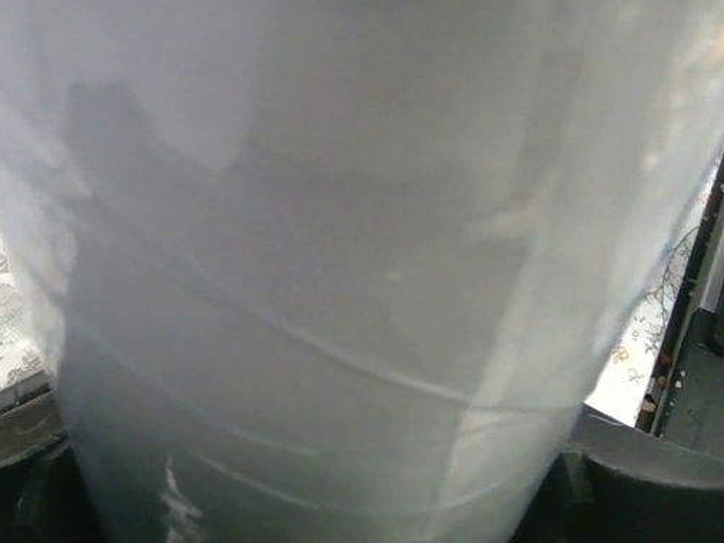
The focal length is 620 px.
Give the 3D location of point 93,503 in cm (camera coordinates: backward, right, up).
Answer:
(-8.8, -3.9, -3.4)

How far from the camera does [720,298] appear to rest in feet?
1.435

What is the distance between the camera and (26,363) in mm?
373

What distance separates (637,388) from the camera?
1.295 ft

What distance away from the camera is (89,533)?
0.086 meters

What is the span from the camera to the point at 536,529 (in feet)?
0.271

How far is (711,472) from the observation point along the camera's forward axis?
69 mm

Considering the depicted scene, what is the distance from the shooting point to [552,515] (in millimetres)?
79

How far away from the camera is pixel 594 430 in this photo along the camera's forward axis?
0.290ft

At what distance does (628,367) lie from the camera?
40.4 centimetres

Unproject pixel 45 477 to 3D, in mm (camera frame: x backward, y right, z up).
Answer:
(-74, -39, -26)

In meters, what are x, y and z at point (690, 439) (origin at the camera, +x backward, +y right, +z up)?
(-0.376, 0.194, -0.099)

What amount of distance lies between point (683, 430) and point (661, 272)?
12.3 centimetres
